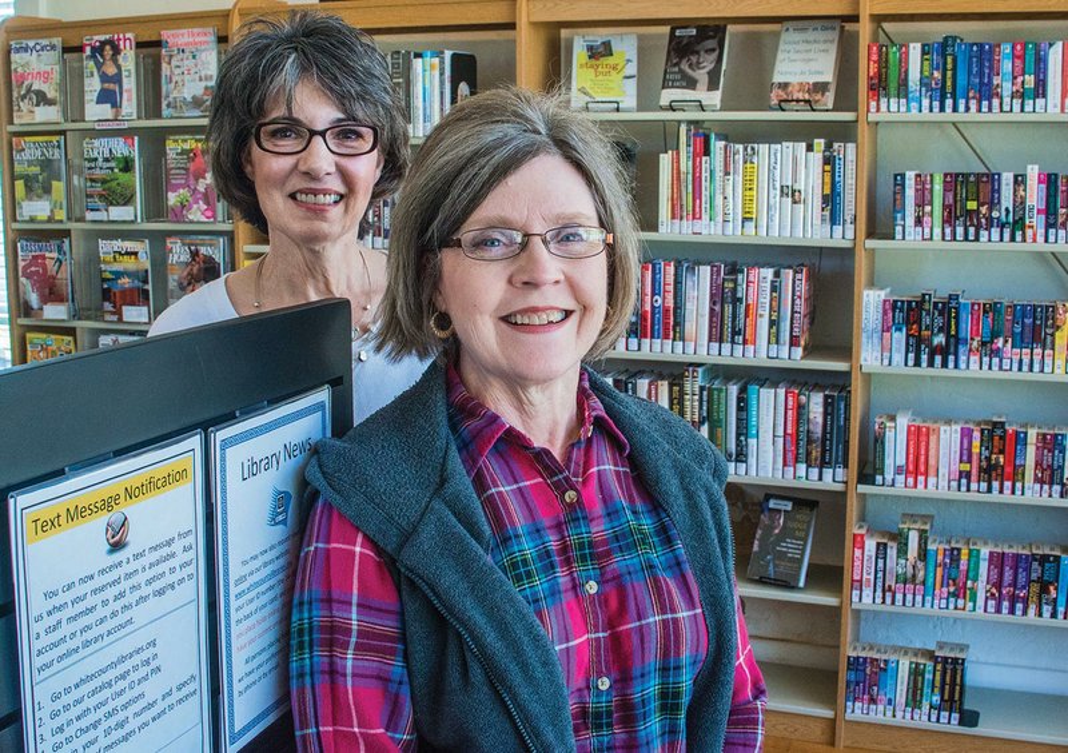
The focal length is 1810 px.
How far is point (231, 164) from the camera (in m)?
3.08
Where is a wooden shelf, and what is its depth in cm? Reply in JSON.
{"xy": [805, 363], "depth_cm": 479.1}
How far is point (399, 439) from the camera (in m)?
2.71
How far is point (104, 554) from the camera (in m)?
2.28
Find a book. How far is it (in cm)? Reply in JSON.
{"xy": [782, 541], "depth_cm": 493.6}
